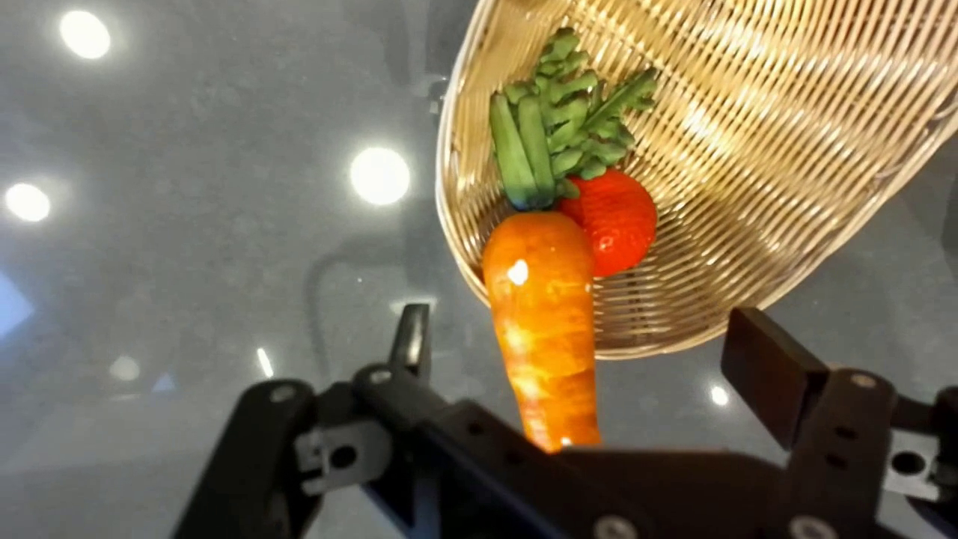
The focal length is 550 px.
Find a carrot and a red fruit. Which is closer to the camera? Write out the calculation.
Carrot: pixel (537, 255), depth ~ 19.0 cm
Red fruit: pixel (614, 206), depth ~ 21.0 cm
Comparison: 19.0 < 21.0
Answer: carrot
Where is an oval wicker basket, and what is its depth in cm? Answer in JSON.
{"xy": [803, 117], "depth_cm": 22.6}
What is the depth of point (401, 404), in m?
0.10
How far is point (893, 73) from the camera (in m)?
0.20
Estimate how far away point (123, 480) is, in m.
0.35
